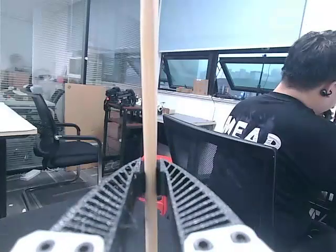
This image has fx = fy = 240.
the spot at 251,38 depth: 2413 mm
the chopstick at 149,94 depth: 115 mm
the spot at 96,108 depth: 2025 mm
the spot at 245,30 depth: 2448 mm
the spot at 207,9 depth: 2748 mm
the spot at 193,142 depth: 715 mm
